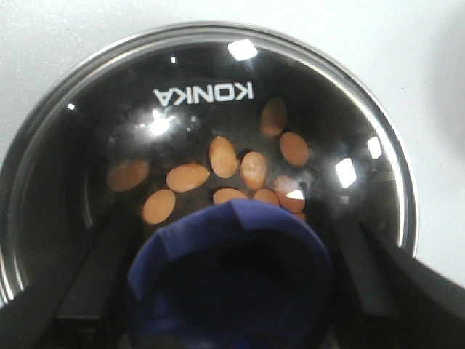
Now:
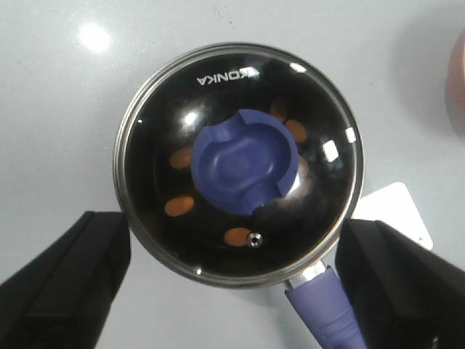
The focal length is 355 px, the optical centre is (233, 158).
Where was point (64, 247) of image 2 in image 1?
on the gripper
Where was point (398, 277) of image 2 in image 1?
on the gripper
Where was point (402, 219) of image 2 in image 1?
hidden
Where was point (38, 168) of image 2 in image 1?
out of view
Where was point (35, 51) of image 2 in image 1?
out of view
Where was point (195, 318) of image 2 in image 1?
out of view
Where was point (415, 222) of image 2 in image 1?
hidden
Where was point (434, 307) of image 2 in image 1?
on the gripper
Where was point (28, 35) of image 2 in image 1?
out of view
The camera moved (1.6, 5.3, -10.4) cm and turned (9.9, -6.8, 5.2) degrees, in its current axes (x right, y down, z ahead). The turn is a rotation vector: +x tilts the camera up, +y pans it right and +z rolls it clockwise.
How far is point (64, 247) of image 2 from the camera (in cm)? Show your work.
In image 1: it moves with the camera, so can't triangulate
Depth by eye ~ 8.8 cm
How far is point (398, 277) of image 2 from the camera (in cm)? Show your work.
In image 1: it moves with the camera, so can't triangulate
Depth by eye ~ 8.2 cm
